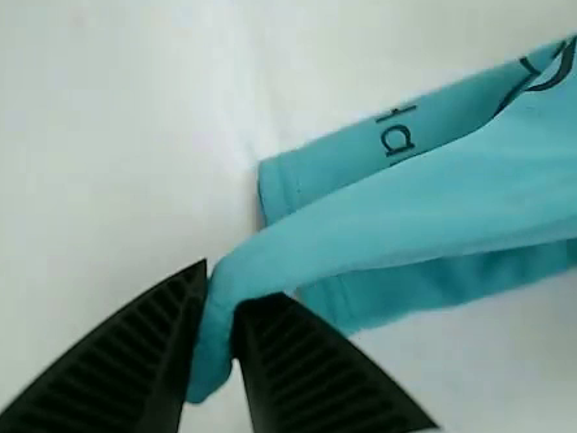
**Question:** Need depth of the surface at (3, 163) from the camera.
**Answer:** 39.1 cm.

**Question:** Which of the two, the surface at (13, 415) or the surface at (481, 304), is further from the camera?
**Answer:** Probably the surface at (481, 304).

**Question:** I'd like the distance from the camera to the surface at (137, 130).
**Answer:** Estimated at 35.4 cm.

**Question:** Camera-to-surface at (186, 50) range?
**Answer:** 35.4 cm or so.

